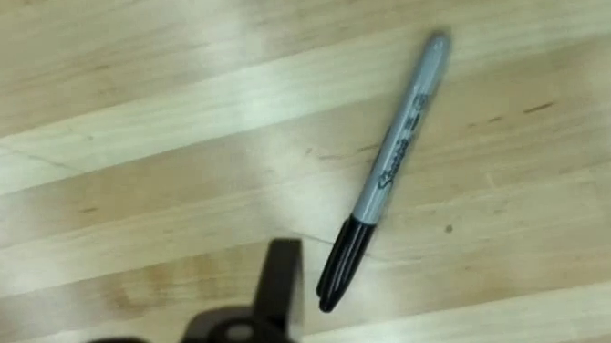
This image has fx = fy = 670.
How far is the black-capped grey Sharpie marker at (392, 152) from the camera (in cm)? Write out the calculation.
Actual span ≈ 13.5 cm
Edge pixels: (321, 310), (447, 31)
Span in the image = √((447 - 321)² + (310 - 31)²) = 306 px
Depth = focal length · actual span / span in the image = 670 · 13.5 / 306 = 29.6 cm
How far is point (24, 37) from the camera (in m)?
0.29
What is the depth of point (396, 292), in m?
0.31
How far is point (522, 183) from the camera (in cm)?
28.1
